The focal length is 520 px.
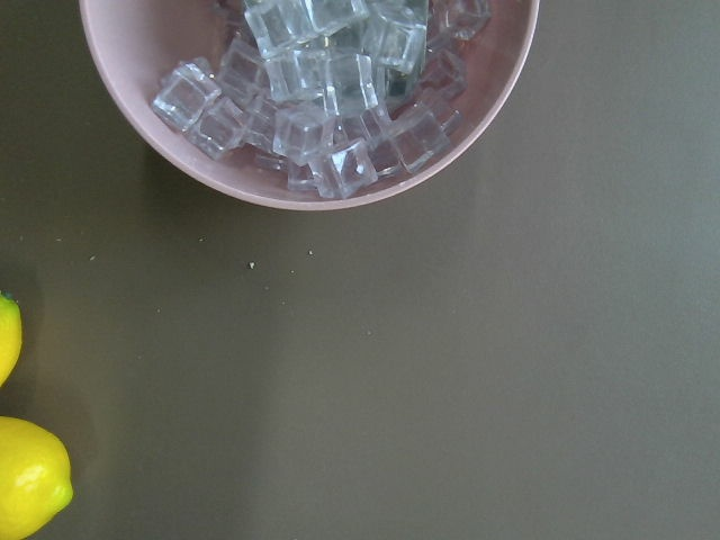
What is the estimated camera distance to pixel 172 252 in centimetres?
32.7

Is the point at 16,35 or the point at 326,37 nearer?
the point at 326,37

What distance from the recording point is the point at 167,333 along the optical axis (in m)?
0.328

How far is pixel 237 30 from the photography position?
0.293 meters

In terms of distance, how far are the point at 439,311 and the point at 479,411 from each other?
69 mm

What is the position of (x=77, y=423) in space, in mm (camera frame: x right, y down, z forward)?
(-181, 99, 330)

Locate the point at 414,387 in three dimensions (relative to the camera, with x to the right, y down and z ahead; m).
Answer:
(0.034, 0.076, 0.332)

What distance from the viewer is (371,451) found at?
1.092 feet

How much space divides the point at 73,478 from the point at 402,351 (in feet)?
0.737

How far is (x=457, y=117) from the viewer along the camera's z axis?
0.838 ft

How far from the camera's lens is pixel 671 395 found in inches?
13.12

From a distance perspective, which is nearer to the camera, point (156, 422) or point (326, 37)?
point (326, 37)

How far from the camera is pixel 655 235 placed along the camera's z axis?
1.081 ft

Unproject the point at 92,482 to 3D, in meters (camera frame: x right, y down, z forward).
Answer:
(-0.171, 0.137, 0.331)

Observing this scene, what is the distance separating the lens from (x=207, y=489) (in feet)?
1.091

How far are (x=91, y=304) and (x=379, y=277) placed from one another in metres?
0.182

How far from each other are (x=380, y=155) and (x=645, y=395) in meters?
0.234

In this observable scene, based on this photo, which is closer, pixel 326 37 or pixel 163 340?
pixel 326 37

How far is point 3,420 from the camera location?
0.974 ft

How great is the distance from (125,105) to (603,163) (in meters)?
0.275
